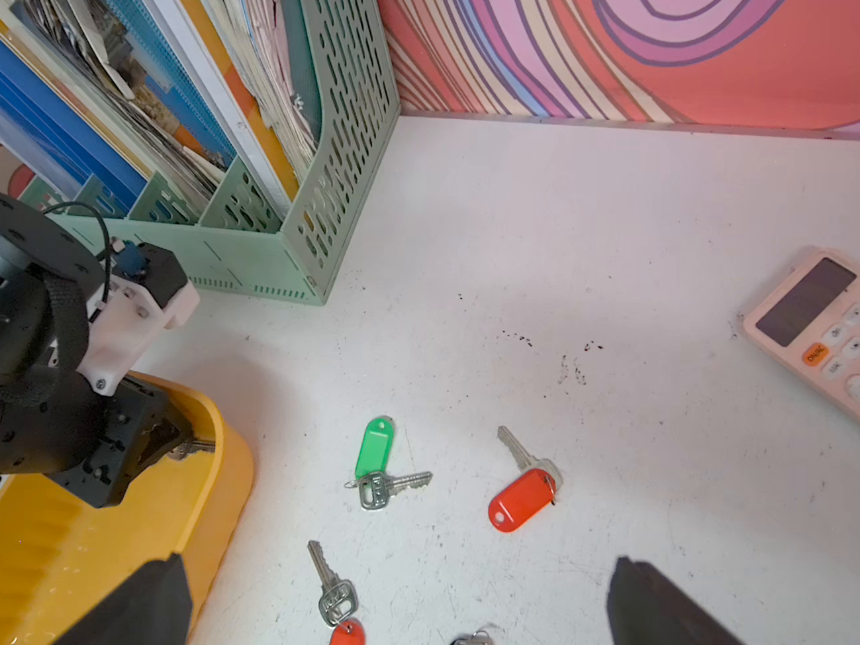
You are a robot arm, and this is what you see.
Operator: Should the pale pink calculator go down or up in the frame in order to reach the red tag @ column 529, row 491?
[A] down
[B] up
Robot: [A]
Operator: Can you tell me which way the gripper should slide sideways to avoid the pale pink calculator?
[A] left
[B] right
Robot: [A]
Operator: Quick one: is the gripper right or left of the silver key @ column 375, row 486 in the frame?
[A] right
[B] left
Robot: [A]
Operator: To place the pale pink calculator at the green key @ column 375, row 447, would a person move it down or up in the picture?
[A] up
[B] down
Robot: [B]
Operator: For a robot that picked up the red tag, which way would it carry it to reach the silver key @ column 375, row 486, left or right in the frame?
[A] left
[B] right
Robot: [A]
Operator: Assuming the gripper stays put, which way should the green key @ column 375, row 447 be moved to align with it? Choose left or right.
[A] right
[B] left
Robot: [A]
